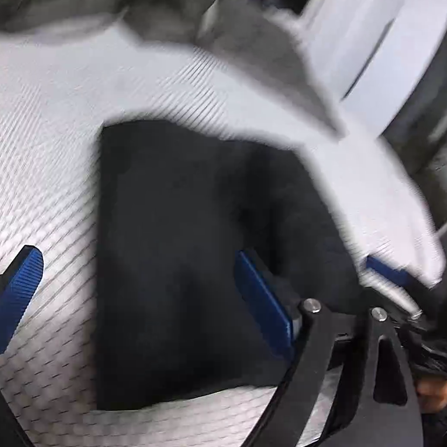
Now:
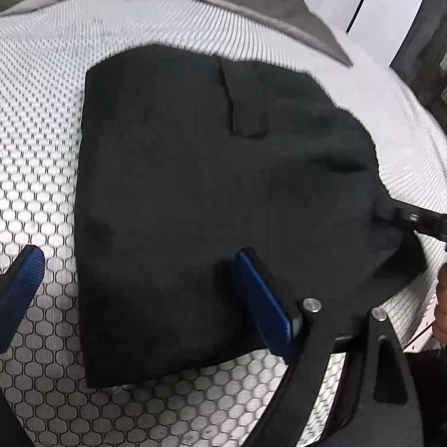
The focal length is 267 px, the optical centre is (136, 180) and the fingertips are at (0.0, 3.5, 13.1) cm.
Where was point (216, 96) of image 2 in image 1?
[217, 165]
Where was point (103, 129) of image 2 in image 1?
[118, 183]
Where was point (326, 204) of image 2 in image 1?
[309, 267]
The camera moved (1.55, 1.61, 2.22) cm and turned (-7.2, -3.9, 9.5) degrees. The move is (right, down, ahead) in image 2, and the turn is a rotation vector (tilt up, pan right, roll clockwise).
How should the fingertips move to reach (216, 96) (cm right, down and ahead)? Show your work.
In image 1: (217, 165)
Lens distortion: too large to triangulate
Depth: about 17.6 cm
Right of the camera: about 5.6 cm
Down from the camera: about -5.9 cm
From the fingertips = (right, down, depth) - fingertips = (5.6, -5.9, 17.6) - (0.0, 3.5, 13.1) = (5.6, -9.4, 4.5) cm
Between the fingers? no
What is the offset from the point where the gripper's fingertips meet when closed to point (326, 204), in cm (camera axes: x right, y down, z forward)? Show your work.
In image 1: (309, 267)
Lens distortion: too large to triangulate
Depth: about 14.1 cm
Right of the camera: about 12.3 cm
Down from the camera: about 1.6 cm
From the fingertips = (right, down, depth) - fingertips = (12.3, 1.6, 14.1) - (0.0, 3.5, 13.1) = (12.3, -1.9, 1.0) cm
Between the fingers? no
